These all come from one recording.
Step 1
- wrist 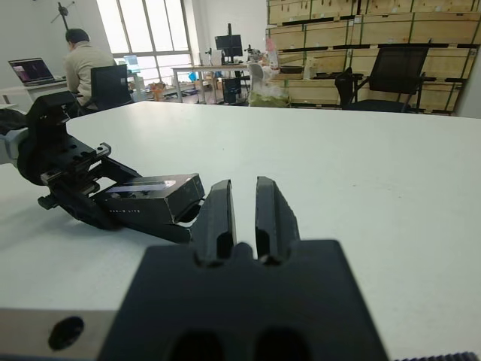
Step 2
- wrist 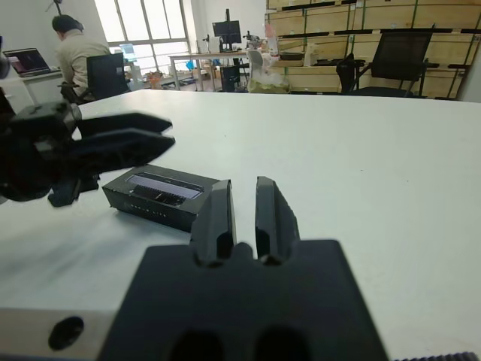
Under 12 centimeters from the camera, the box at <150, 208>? No
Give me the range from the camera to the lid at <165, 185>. About 23 centimeters
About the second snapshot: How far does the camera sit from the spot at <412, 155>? About 31 centimeters
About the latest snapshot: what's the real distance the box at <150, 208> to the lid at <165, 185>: About 3 centimeters
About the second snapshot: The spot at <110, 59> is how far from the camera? About 199 centimeters
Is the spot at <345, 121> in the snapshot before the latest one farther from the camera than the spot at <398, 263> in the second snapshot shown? Yes
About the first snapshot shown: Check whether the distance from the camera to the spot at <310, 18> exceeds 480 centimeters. No
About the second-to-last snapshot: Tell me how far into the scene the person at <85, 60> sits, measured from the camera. About 183 centimeters
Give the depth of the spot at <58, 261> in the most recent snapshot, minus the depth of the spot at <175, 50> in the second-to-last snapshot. -419 centimeters
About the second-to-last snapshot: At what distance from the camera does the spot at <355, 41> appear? About 253 centimeters
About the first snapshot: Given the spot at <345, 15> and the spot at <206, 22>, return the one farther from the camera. The spot at <206, 22>
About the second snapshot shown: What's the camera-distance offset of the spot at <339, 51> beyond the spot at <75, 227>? About 240 centimeters
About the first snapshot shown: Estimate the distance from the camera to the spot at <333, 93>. About 264 centimeters
